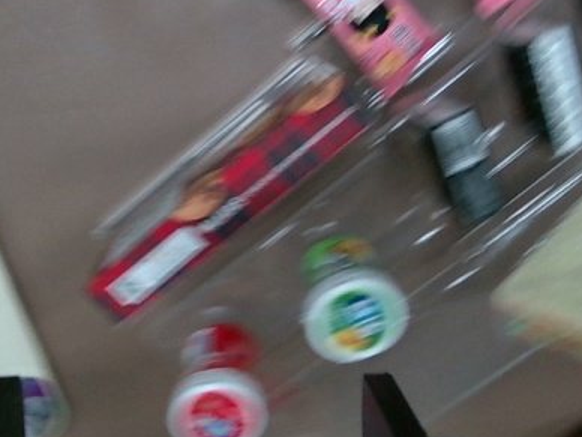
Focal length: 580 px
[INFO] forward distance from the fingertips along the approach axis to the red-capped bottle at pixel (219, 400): 8.3 in
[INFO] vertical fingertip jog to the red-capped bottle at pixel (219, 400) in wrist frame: 4.6 in down
